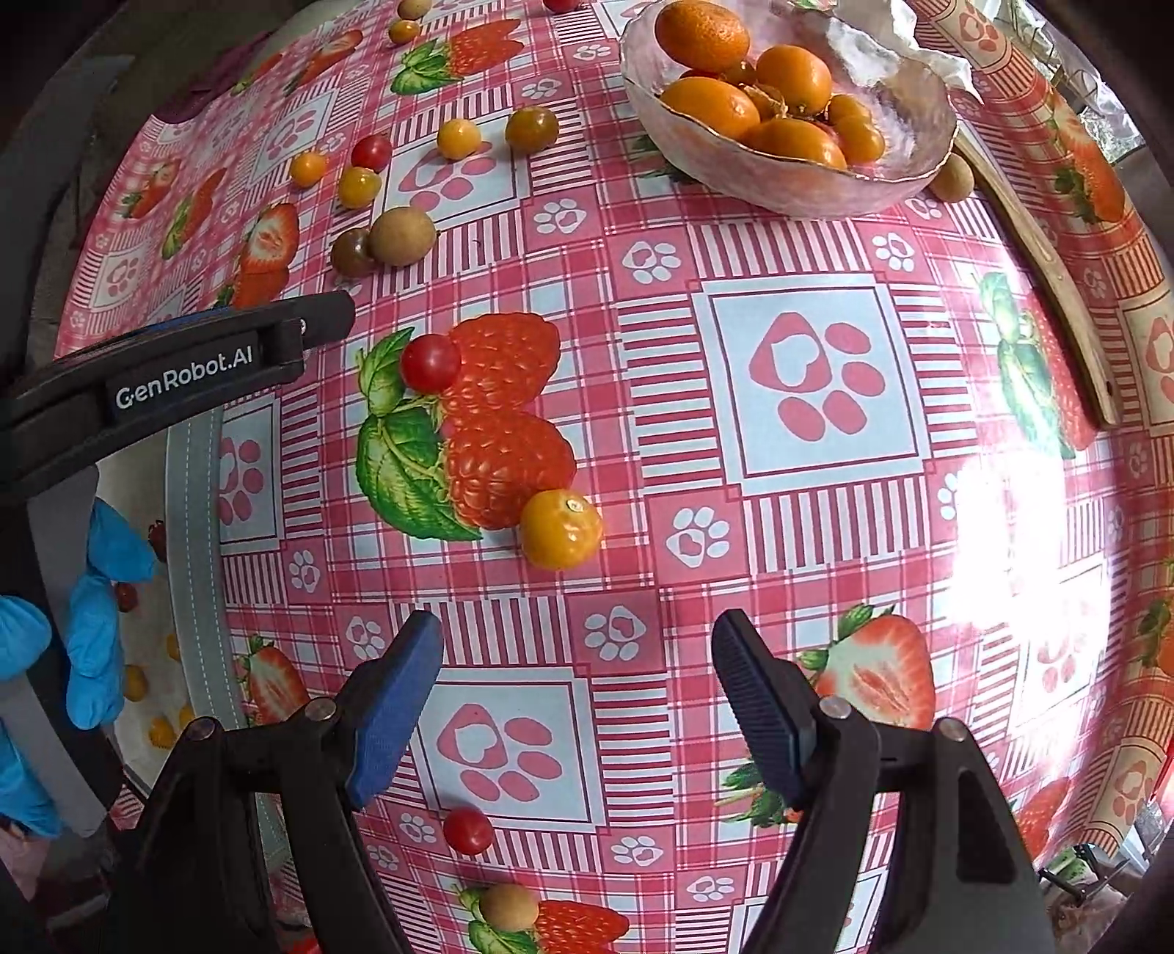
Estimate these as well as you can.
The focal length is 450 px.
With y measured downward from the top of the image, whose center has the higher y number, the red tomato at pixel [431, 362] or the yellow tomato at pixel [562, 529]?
the yellow tomato
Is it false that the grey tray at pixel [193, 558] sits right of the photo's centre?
yes
